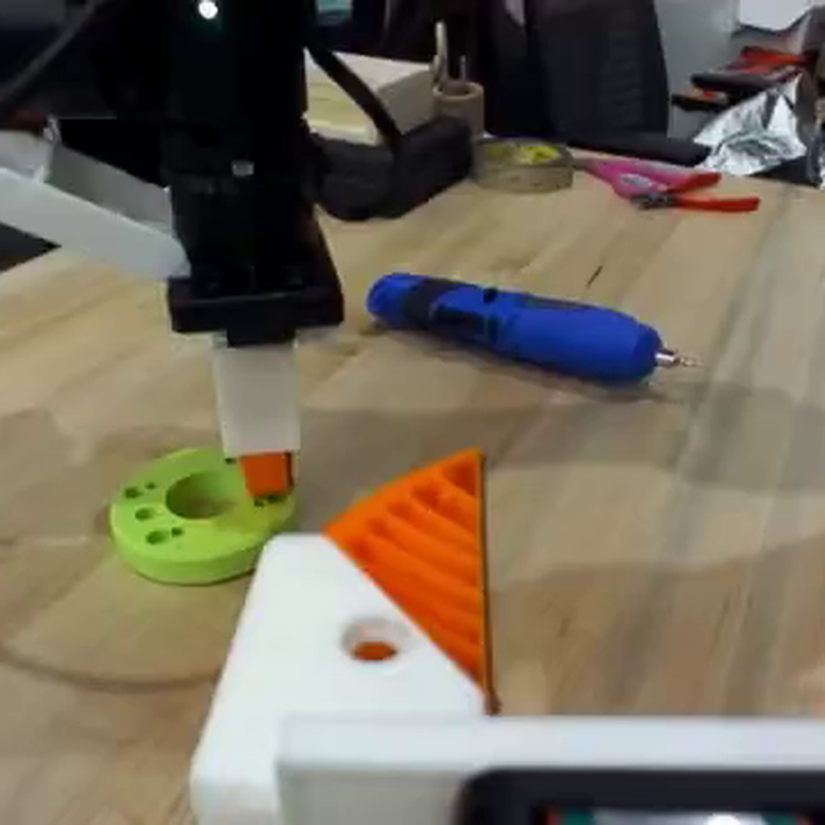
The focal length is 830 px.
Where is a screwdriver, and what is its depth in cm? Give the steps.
Pixel: (578, 340)
Opposite edges: (367, 298), (693, 363)
Size in the image = √((693 - 367)² + (363 - 298)²) = 332 px
Physical size ≈ 23.1 cm
Distance = focal length · physical size / size in the image = 830 · 23.1 / 332 = 57.8 cm
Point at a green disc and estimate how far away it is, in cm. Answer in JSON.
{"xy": [191, 525], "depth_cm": 39.0}
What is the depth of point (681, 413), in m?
0.522
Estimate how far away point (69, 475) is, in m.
0.450
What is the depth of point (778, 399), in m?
0.541
